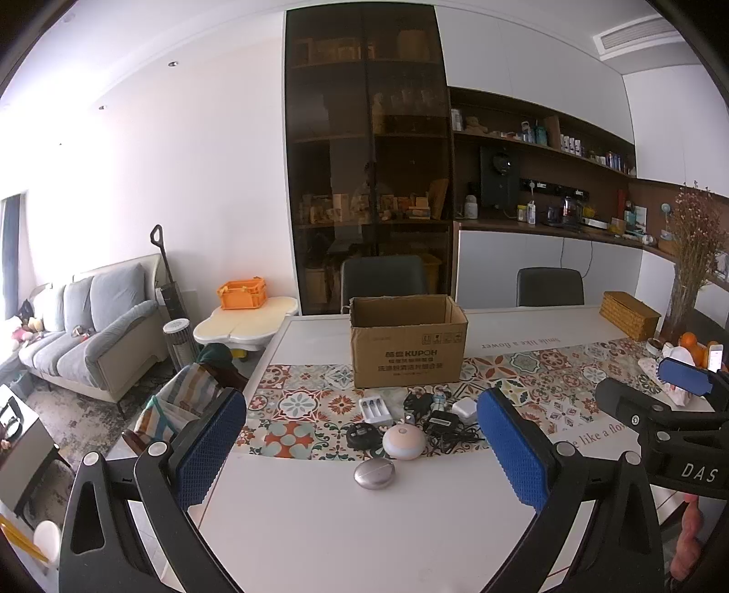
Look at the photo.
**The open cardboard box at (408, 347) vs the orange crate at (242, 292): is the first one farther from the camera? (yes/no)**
No.

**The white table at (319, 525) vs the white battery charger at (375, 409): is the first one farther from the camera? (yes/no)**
No.

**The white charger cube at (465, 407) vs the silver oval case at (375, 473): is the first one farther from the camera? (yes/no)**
Yes.

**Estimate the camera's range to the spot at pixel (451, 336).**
52.0 cm.

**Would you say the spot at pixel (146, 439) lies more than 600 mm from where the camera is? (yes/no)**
No.

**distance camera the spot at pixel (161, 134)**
140.7 cm.

